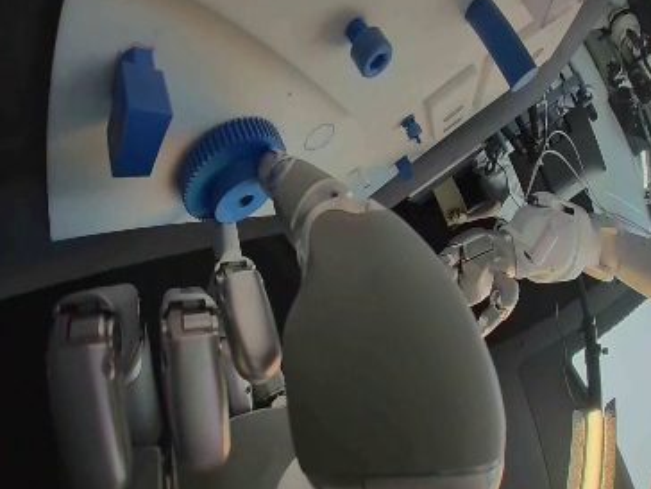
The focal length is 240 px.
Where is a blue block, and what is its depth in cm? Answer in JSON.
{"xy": [140, 113], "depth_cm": 4.8}
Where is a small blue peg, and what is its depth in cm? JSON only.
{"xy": [365, 47], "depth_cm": 6.5}
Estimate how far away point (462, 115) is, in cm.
22.0
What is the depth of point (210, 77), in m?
0.08
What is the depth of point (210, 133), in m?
0.10
